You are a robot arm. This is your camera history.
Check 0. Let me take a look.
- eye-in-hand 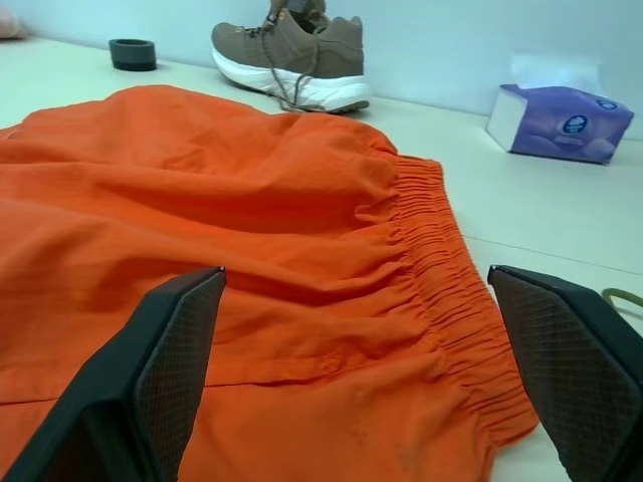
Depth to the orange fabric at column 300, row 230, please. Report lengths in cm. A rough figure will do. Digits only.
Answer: 22
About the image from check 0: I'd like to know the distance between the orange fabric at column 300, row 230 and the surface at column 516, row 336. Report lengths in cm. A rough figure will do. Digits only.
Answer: 15
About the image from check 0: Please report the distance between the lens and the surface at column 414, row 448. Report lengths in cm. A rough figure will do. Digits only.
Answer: 13
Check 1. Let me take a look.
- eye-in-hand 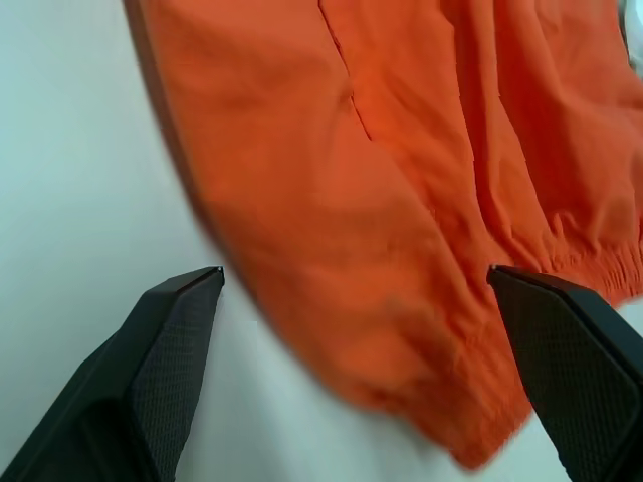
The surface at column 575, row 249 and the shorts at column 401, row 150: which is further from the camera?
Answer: surface at column 575, row 249
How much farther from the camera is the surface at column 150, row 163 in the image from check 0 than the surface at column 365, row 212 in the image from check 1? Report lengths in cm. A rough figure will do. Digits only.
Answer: 14
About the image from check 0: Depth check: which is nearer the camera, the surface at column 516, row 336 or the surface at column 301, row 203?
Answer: surface at column 516, row 336
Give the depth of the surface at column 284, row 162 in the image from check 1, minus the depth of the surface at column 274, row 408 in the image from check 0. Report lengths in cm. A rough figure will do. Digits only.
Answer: -4
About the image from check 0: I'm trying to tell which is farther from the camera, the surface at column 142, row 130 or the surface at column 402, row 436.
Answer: surface at column 142, row 130
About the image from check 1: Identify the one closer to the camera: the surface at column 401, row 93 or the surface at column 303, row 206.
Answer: surface at column 303, row 206
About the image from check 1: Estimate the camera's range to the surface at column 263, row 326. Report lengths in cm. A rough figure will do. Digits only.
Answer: 10
